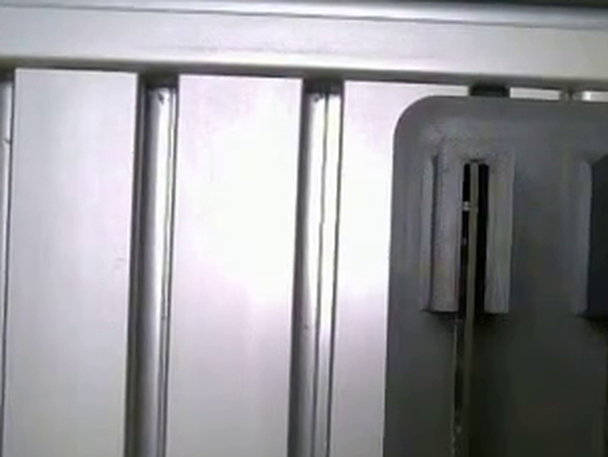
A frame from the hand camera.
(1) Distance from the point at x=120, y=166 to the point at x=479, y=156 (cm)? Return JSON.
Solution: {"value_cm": 8.7}
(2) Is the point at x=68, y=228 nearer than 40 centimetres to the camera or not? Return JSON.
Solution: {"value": true}
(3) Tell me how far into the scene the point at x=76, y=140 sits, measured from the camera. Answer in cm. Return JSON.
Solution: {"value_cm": 19.7}
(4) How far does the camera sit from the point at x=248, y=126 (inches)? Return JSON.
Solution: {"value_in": 7.6}
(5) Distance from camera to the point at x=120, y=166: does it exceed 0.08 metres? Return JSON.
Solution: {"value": true}
